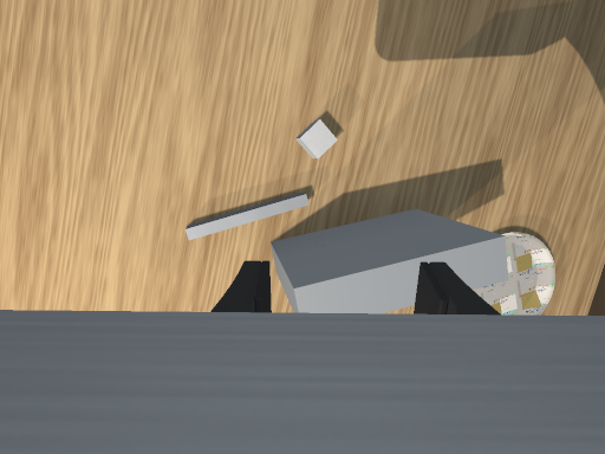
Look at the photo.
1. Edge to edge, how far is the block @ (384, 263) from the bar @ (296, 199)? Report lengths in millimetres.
33 millimeters
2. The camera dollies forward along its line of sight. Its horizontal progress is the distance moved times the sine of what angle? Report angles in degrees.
15 degrees
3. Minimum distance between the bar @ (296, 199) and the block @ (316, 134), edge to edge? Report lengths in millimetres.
40 millimeters
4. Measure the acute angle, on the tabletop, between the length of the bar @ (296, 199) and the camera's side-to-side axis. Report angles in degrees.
15 degrees
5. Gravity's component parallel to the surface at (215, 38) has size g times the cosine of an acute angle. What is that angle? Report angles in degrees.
90 degrees
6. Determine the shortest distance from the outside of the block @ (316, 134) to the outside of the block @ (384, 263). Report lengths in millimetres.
85 millimeters
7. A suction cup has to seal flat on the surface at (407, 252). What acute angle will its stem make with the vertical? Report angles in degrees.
90 degrees
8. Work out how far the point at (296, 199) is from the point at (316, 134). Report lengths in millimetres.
73 millimeters
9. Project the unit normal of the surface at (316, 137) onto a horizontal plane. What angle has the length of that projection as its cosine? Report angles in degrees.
90 degrees
